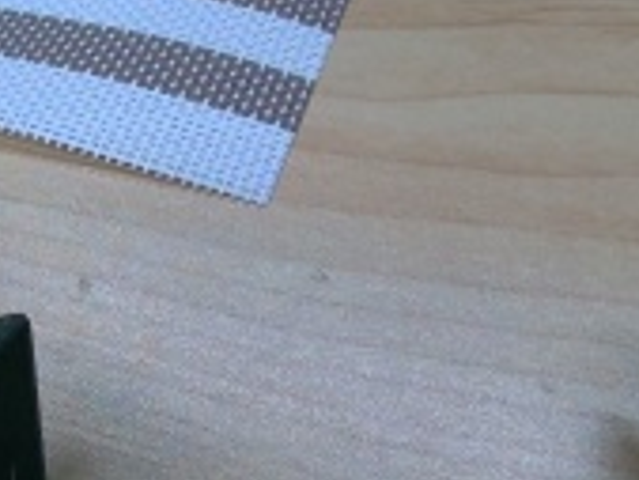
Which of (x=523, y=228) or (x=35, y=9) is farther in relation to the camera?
(x=35, y=9)

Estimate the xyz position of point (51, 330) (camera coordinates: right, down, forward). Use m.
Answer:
(-0.037, 0.013, 0.111)

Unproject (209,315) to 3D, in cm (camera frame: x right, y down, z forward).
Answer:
(-1.5, 1.1, 11.3)

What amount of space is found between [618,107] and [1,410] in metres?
0.105

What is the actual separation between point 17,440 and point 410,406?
5.0 cm

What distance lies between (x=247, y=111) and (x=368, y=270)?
0.034 metres

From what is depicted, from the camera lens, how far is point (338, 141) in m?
0.130

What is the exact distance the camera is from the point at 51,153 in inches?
5.02

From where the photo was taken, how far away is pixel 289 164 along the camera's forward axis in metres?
0.128

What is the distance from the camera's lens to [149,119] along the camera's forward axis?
0.131 metres

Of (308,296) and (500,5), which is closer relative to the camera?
(308,296)

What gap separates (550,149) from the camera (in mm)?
131

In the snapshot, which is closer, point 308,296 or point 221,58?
point 308,296

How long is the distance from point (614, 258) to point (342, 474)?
0.051m

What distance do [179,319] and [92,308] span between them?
0.041ft

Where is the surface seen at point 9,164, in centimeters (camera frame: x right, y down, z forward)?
(-4.8, -1.2, 12.6)

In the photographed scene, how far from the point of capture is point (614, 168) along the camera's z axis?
129mm

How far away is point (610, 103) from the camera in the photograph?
0.448ft

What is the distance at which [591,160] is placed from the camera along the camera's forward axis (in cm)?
13.0

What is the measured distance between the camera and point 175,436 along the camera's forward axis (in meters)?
0.103
